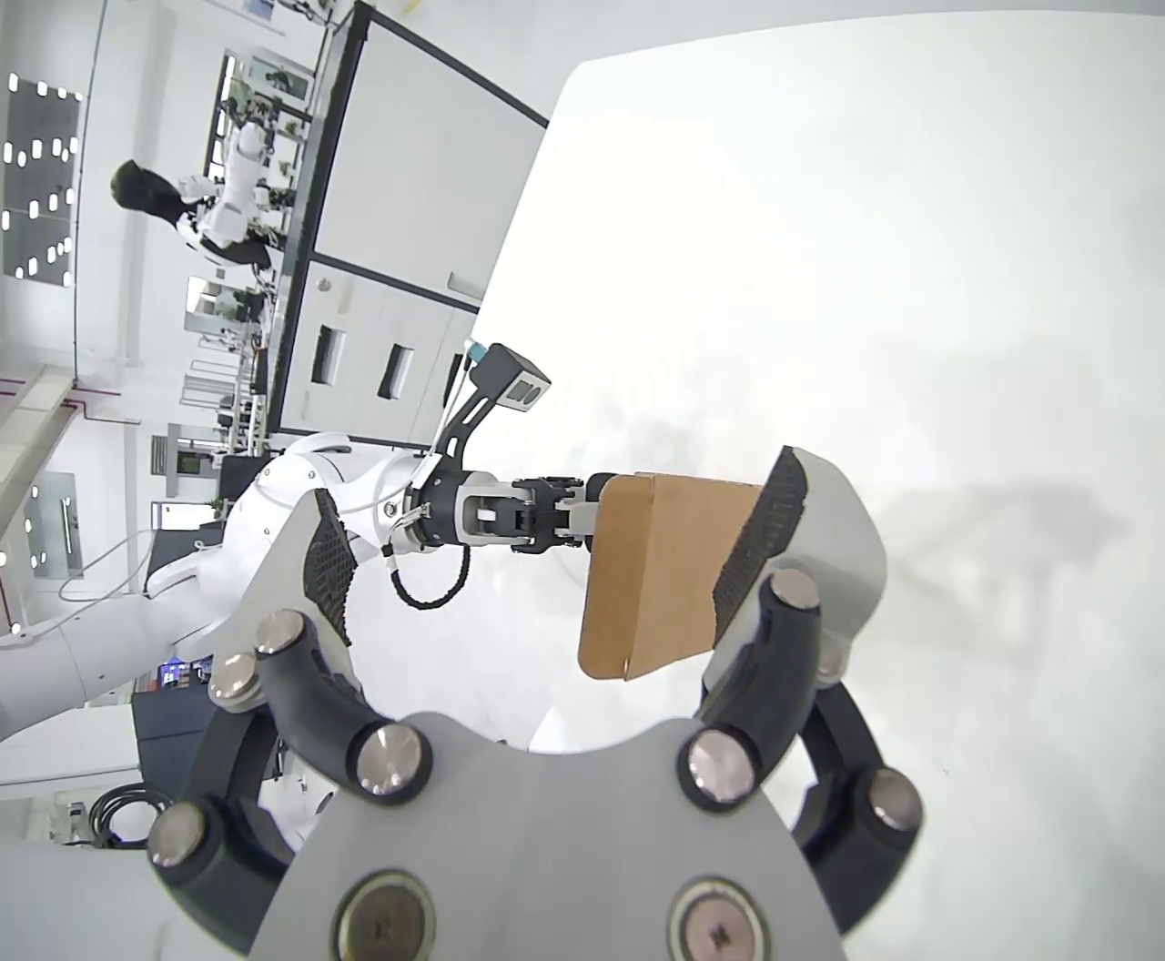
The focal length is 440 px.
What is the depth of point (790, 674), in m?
0.063
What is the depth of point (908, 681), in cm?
21.2
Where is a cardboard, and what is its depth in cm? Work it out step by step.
Pixel: (665, 531)
Edges: (655, 669), (682, 476)
Size in the image = √((682 - 655)² + (669 - 476)²) = 195 px
True size ≈ 7.6 cm
Distance = focal length · true size / size in the image = 440 · 7.6 / 195 = 17.1 cm
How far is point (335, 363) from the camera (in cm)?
81.8
